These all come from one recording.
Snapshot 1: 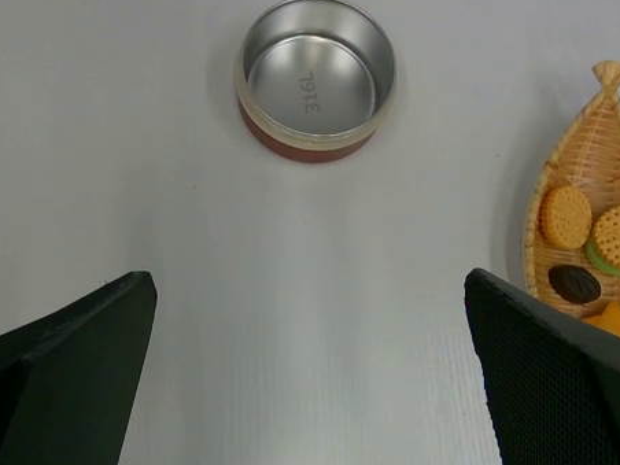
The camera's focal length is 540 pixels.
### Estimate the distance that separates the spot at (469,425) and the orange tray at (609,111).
0.250 m

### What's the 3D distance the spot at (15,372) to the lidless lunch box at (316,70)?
0.360 m

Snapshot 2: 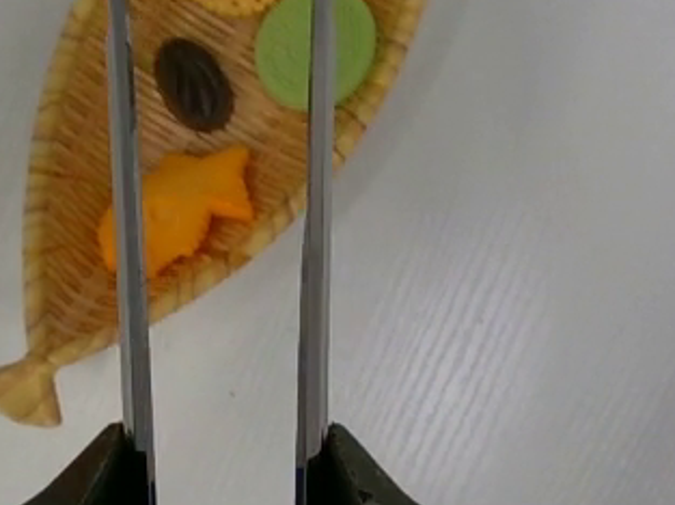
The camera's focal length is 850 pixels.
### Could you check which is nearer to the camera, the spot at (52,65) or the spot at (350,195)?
the spot at (52,65)

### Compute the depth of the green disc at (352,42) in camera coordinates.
0.294 m

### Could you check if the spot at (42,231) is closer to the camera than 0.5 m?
yes

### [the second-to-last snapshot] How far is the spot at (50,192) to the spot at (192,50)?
0.152 m

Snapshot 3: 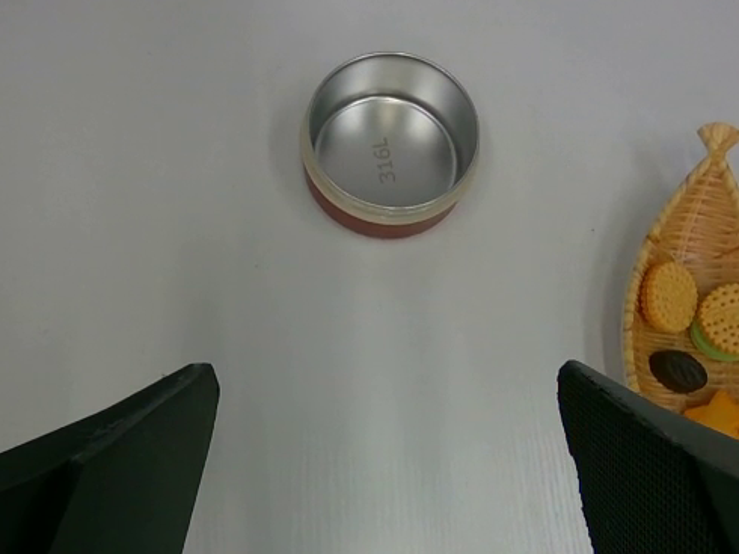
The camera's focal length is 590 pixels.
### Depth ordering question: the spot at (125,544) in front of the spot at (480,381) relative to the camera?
yes

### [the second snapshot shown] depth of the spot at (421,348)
0.336 m

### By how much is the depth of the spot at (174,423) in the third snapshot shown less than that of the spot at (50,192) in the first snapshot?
0.254 m

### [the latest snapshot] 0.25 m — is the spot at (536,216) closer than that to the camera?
no

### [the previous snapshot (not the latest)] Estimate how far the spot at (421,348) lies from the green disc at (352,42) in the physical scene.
0.120 m

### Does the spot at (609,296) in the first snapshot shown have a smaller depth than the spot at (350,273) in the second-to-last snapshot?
no

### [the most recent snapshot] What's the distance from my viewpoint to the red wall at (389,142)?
0.411 m

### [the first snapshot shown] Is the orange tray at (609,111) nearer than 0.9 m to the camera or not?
yes

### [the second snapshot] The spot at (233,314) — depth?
0.327 m

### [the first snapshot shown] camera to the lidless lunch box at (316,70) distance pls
0.408 m

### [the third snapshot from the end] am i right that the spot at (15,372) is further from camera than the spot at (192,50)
no

